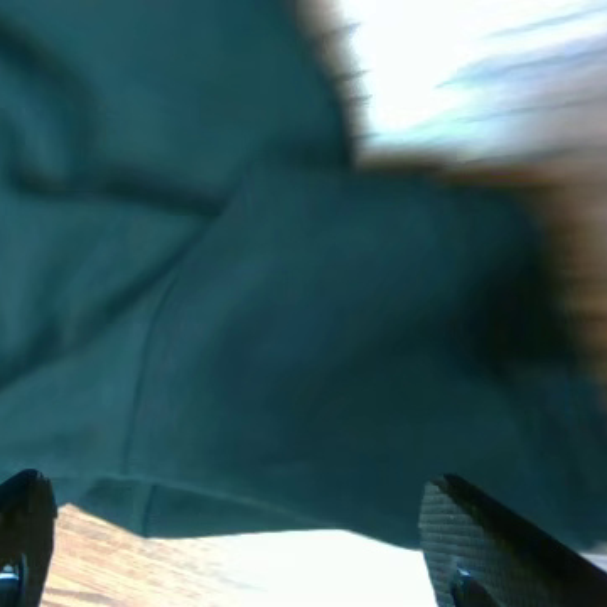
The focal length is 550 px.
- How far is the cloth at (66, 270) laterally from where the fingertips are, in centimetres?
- 6.3 centimetres left
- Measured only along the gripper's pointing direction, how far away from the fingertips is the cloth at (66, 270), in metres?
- Approx. 0.115 metres
